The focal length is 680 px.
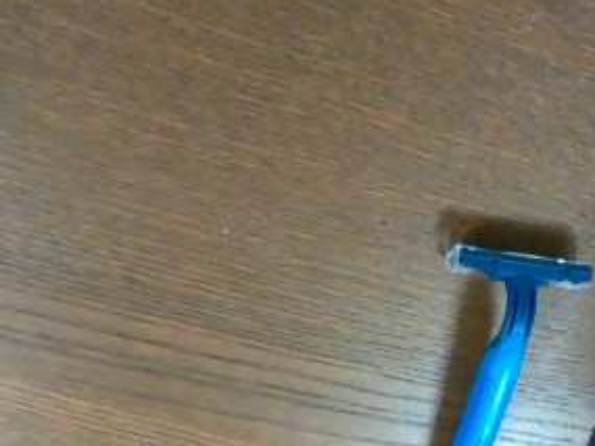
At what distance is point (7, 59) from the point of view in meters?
0.19

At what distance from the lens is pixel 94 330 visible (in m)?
0.22

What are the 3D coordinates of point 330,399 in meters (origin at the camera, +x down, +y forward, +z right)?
(0.060, 0.232, 0.011)

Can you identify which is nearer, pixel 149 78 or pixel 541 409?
pixel 149 78

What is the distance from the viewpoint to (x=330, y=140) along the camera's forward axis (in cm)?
20.4

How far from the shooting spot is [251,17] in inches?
7.56

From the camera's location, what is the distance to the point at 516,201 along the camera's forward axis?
0.692ft

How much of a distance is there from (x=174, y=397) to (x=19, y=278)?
65mm

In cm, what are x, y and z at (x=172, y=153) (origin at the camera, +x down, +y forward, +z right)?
(-2.1, 20.4, -3.8)

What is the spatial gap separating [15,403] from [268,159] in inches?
4.87

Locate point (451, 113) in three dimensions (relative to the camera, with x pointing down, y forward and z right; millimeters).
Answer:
(-32, 202, 45)

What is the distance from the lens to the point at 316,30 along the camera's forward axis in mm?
194

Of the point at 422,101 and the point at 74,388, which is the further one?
the point at 74,388

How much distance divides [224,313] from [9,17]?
0.11m

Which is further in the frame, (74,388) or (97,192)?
(74,388)

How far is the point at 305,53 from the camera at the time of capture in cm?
19.5

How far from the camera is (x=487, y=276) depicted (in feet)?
0.71

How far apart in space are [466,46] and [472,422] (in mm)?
119

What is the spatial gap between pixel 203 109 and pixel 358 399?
11.0 centimetres

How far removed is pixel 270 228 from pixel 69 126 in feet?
0.22

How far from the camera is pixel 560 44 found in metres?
0.20
